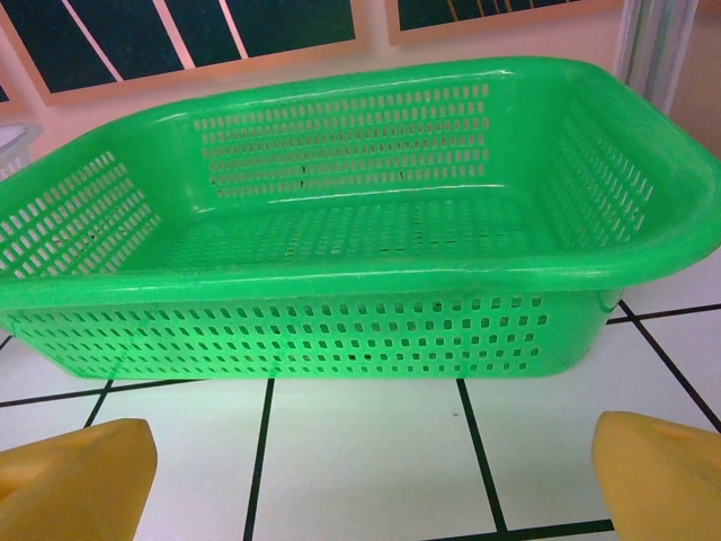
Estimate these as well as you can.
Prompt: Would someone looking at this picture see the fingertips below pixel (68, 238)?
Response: Yes.

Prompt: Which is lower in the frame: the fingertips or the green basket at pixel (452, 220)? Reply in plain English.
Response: The fingertips are lower in the frame.

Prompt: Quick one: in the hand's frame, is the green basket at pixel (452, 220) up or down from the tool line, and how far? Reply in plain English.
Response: Move 4.1 centimeters down.

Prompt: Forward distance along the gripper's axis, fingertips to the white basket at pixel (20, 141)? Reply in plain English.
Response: Around 27.3 centimeters forward.

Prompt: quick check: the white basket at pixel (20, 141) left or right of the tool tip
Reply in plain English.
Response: Left, as far as I can tell.

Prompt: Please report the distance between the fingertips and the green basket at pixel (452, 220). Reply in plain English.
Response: Looks like 26.4 centimeters.

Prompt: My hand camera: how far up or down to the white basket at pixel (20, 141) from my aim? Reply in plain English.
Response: 1.4 centimeters up relative to the gripper axis.

